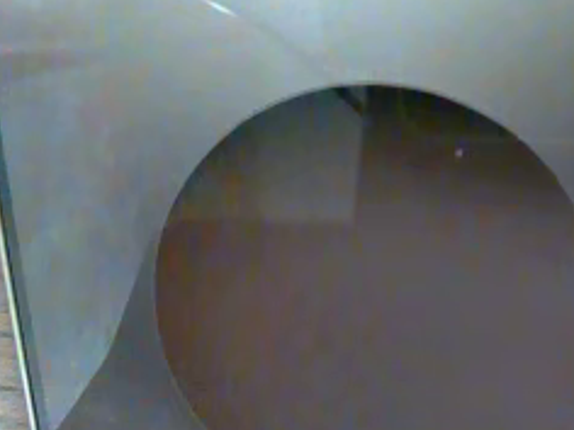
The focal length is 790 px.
What's the spatial distance between the point at <336, 78> and the phone at <402, 302>? A rough figure will do.
Answer: 1 inch.
Find the depth of the phone at <402, 302>.
(1) 3 inches
(2) 2 inches
(3) 7 inches
Answer: (1) 3 inches
Give the depth of the point at <538, 156> relative to the camera.
(1) 3 inches
(2) 2 inches
Answer: (1) 3 inches
Quick one: depth of the point at <319, 375>?
(1) 3 inches
(2) 5 inches
Answer: (1) 3 inches
Depth reading at the point at <42, 159>?
(1) 1 inch
(2) 2 inches
(3) 3 inches
Answer: (3) 3 inches
If I'm looking through this camera, how far away is the point at <220, 105>?
(1) 3 inches
(2) 2 inches
Answer: (1) 3 inches
